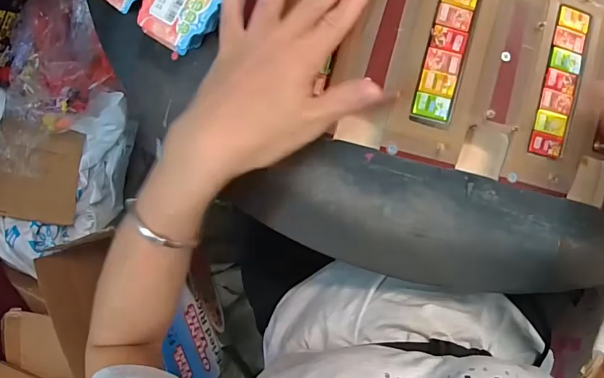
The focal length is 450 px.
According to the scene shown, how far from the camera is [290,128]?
0.908ft

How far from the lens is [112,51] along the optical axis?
1.417 feet

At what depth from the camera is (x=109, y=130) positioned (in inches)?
32.75

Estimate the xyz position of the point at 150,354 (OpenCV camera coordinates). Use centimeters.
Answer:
(-13.6, 13.5, 34.8)

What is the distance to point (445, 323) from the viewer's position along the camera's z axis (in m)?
0.403

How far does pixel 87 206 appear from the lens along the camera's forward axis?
0.893 m

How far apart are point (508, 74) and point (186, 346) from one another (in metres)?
0.723

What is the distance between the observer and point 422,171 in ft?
1.243

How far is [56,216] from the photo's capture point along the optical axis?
84.8 cm

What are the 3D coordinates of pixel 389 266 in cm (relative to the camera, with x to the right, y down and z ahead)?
(8.0, 7.2, 40.4)

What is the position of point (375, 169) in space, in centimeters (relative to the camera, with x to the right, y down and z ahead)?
(6.4, -1.6, 38.6)

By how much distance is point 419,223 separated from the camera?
38.6 centimetres

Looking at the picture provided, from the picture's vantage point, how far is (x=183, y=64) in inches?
16.20
